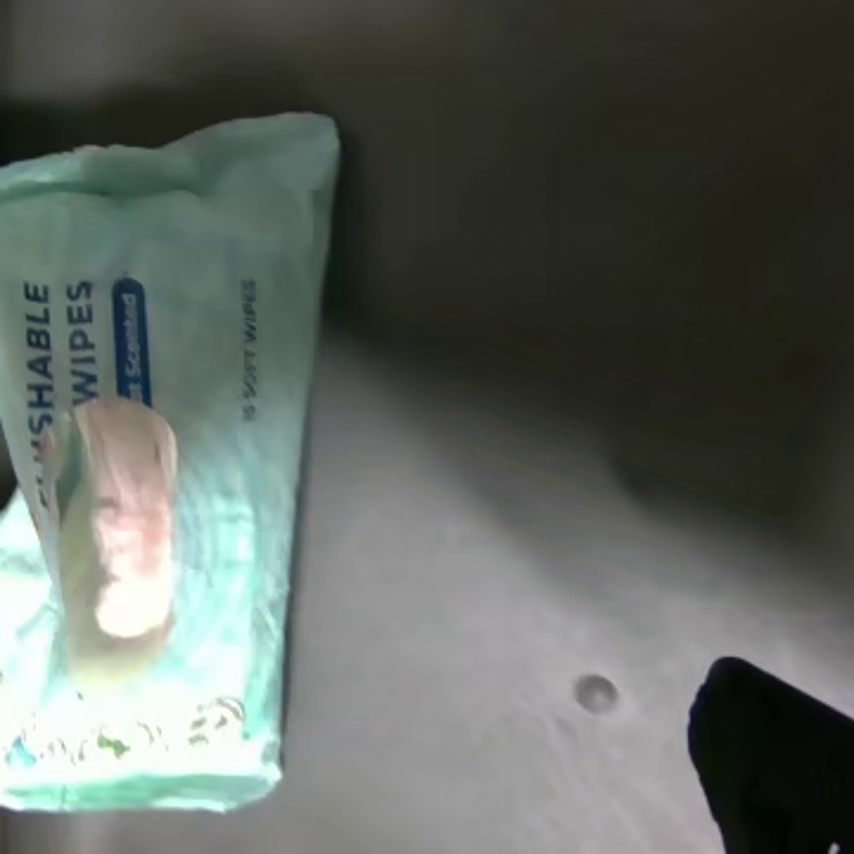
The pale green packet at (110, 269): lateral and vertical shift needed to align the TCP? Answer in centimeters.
left by 2.9, up by 4.4
